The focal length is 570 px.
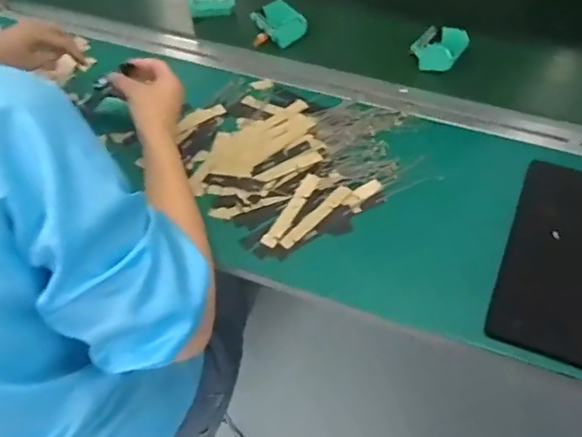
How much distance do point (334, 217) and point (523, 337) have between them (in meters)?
0.240

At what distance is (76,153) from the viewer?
433 mm

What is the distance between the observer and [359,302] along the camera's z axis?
23.57 inches

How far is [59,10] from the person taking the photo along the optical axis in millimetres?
1009

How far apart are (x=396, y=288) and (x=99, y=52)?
59.6cm

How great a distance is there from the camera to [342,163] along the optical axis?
702 millimetres

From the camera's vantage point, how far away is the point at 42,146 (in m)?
0.418

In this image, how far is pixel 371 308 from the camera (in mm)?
593

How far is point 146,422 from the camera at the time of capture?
0.691 meters

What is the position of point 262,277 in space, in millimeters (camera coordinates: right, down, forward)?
(-29, 64, 631)

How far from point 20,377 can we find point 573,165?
2.103ft

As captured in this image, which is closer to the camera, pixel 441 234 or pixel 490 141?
pixel 441 234

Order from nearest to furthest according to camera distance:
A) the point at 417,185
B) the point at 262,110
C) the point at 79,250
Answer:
1. the point at 79,250
2. the point at 417,185
3. the point at 262,110

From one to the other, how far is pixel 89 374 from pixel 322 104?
1.445ft

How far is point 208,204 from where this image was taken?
2.249ft

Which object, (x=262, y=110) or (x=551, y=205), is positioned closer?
(x=551, y=205)

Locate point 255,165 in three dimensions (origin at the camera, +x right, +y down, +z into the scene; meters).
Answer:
(-0.042, -0.068, 0.716)

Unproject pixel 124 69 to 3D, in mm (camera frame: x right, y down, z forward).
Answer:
(-199, -180, 691)

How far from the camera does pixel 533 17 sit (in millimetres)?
1062

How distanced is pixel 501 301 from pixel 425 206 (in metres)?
0.149

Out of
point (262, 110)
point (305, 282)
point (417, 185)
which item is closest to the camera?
point (305, 282)

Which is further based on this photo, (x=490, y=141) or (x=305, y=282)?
(x=490, y=141)

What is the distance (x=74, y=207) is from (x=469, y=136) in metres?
0.502
